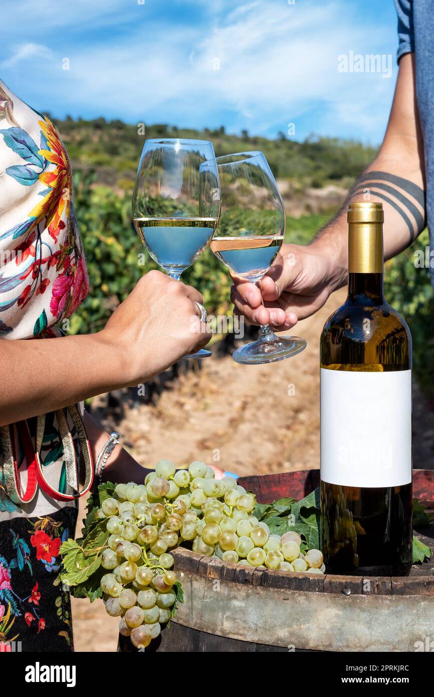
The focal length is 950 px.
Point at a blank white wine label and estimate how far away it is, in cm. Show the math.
Pixel: (366, 428)
Endpoints: (364, 372), (368, 486)
Apparent size = √((368 - 364)² + (486 - 372)²) = 114 px
Real size ≈ 8.8 cm
Depth = focal length × real size / apparent size = 950 × 8.8 / 114 = 73.3 cm
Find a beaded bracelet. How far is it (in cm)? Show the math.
Pixel: (105, 455)
Endpoints: (95, 478), (116, 430)
Apparent size = √((116 - 95)² + (478 - 430)²) = 52 px
Real size ≈ 5.2 cm
Depth = focal length × real size / apparent size = 950 × 5.2 / 52 = 95.0 cm
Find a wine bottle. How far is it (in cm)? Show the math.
Pixel: (367, 417)
Endpoints: (364, 203), (367, 573)
Apparent size = √((367 - 364)² + (573 - 203)²) = 370 px
Real size ≈ 29.1 cm
Depth = focal length × real size / apparent size = 950 × 29.1 / 370 = 74.7 cm
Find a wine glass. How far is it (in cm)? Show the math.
Pixel: (176, 203)
Endpoints: (174, 138), (185, 357)
Apparent size = √((185 - 174)² + (357 - 138)²) = 219 px
Real size ≈ 20.8 cm
Depth = focal length × real size / apparent size = 950 × 20.8 / 219 = 90.2 cm
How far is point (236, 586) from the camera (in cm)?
71.3
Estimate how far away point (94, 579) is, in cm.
78.5
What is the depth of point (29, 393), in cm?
72.2
